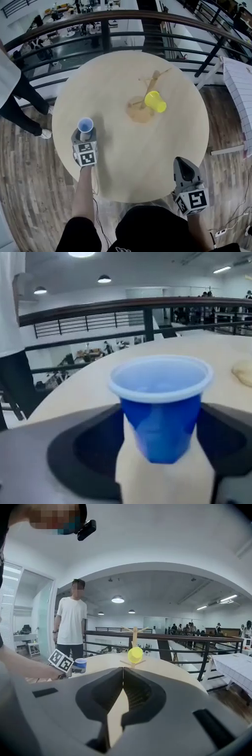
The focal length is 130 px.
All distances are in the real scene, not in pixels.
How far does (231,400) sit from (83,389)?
328 mm

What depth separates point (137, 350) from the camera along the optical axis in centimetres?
53.9

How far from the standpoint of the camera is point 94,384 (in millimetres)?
347

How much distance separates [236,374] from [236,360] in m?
0.115

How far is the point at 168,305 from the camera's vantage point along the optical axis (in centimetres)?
74.7

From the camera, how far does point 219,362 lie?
0.325 meters

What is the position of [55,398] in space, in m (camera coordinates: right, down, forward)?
(-0.168, 0.053, 0.313)

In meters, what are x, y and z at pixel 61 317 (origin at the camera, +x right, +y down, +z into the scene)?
(-0.437, -0.365, 0.778)

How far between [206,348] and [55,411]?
0.524 m

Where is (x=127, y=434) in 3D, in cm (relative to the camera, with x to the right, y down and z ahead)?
(0.0, 8.5, 20.1)

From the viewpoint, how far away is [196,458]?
14.3 centimetres

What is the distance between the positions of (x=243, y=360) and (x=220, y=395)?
0.179 metres

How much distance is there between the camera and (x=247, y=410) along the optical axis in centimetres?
16.6

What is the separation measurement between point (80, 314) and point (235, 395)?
35.18 inches

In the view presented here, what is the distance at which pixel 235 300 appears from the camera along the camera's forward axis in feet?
2.276

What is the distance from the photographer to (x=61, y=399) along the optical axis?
12.15 inches

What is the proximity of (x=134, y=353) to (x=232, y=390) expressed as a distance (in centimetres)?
37.7

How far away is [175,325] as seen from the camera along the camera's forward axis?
5650mm
